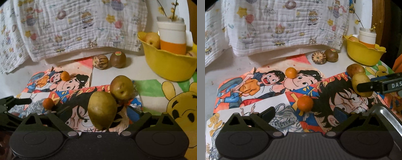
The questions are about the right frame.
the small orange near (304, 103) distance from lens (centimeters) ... 17.3
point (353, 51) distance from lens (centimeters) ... 32.5
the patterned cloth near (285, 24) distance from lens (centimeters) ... 22.8
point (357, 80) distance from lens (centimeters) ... 19.8
